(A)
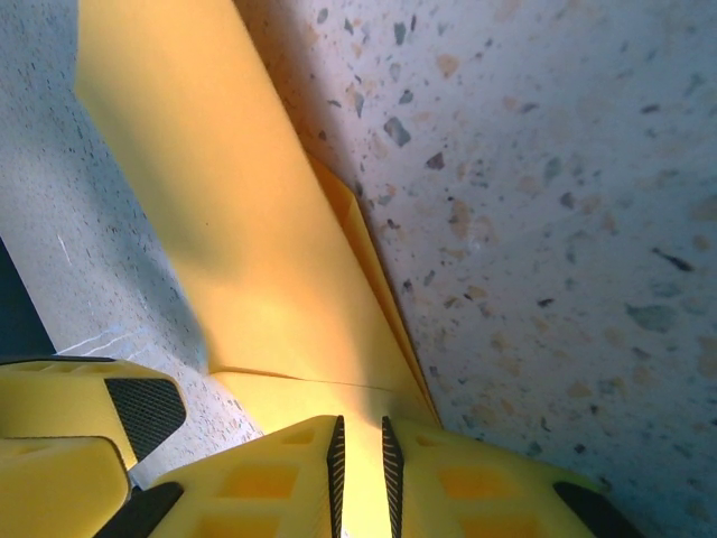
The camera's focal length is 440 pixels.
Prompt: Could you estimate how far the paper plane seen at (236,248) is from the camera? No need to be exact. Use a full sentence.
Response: The estimated depth of the paper plane seen at (236,248) from the camera is 4 inches.

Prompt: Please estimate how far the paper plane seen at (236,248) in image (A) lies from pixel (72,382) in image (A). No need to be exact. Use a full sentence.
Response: In the real scene, the paper plane seen at (236,248) in image (A) and pixel (72,382) in image (A) are separated by 3 inches, point to point.

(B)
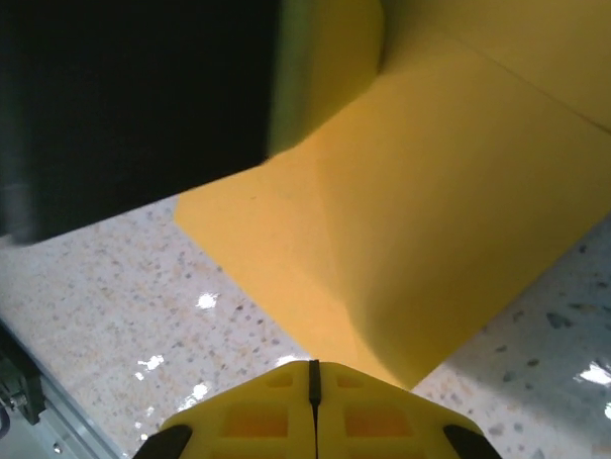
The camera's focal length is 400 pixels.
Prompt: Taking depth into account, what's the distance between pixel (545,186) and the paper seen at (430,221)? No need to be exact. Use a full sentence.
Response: The distance from pixel (545,186) to the paper seen at (430,221) is 1 inch.

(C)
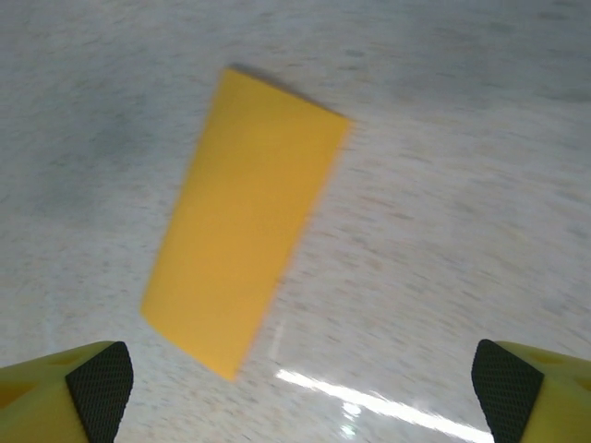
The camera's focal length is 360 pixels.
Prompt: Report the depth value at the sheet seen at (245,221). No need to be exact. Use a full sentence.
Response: The sheet seen at (245,221) is at a depth of 9 inches.

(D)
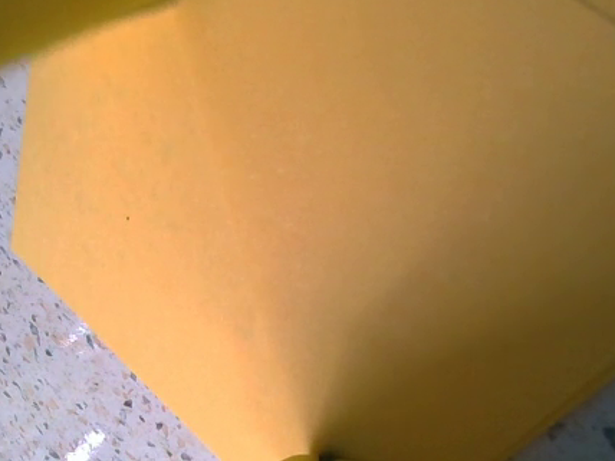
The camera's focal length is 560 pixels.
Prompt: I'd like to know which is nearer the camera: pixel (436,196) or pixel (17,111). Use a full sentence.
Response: Of pixel (436,196) and pixel (17,111), the camera is closer to pixel (436,196).

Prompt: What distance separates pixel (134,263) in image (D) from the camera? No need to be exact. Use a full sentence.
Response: As far as I can tell, pixel (134,263) in image (D) is 4 inches from the camera.

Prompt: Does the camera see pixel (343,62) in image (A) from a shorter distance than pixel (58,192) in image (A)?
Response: Yes

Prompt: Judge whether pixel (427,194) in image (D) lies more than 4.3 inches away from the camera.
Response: No

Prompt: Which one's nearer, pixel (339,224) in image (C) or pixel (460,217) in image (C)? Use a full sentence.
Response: Between pixel (339,224) in image (C) and pixel (460,217) in image (C), the lens is nearest to pixel (460,217) in image (C).

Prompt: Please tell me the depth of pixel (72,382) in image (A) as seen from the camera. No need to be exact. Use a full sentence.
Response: Measured from the camera, pixel (72,382) in image (A) is 5 inches away.

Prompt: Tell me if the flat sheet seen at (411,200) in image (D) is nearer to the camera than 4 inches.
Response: Yes

